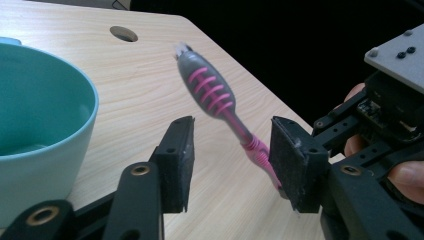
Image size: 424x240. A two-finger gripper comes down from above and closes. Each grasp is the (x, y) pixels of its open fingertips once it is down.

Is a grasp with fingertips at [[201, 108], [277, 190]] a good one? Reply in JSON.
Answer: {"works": false, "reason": "slips"}

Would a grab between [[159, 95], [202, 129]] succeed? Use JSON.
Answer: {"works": false, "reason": "finger_hits_object"}

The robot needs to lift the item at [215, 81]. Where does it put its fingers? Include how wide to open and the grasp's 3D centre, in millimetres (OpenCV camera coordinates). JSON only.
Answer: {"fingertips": [[166, 126], [192, 101]], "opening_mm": 28, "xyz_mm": [-16, -4, 110]}

